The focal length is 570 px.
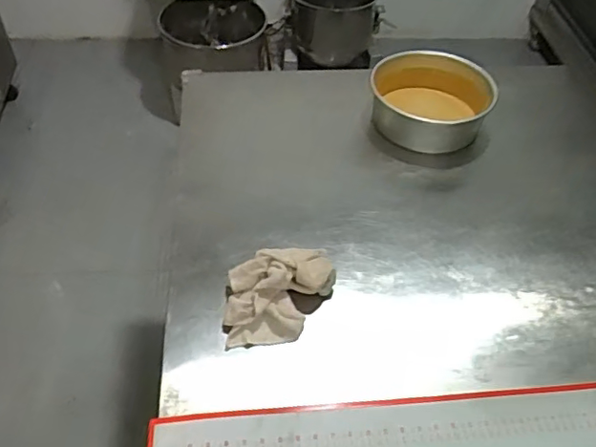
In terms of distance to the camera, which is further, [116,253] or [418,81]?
[116,253]

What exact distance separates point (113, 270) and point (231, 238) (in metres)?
1.086

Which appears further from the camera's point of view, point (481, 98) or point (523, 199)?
point (481, 98)

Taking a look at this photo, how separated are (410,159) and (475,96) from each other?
22.3cm

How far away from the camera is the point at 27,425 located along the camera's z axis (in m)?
1.421

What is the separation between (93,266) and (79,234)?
190mm

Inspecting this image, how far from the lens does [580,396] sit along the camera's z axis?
698 millimetres

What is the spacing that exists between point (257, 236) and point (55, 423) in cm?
94.5

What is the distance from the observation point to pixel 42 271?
1840 mm

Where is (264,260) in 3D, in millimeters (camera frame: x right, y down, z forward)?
(-45, 49, 751)

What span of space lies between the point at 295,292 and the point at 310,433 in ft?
0.621

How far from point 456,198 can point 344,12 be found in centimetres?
143.6

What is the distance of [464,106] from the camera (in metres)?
1.103

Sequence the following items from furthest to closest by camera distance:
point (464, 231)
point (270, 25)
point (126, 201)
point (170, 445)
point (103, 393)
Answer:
point (270, 25)
point (126, 201)
point (103, 393)
point (464, 231)
point (170, 445)

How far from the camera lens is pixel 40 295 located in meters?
1.764

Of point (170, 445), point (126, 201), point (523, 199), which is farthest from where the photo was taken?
point (126, 201)

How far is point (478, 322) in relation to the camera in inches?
30.10

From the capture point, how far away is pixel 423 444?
2.126 ft

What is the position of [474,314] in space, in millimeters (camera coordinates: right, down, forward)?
(239, 124, 772)

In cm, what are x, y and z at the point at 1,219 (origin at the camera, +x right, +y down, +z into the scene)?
(-104.5, -1.5, 200.2)

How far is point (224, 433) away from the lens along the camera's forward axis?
638 millimetres

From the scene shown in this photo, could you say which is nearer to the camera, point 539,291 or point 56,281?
point 539,291

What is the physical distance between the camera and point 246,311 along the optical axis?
2.375ft
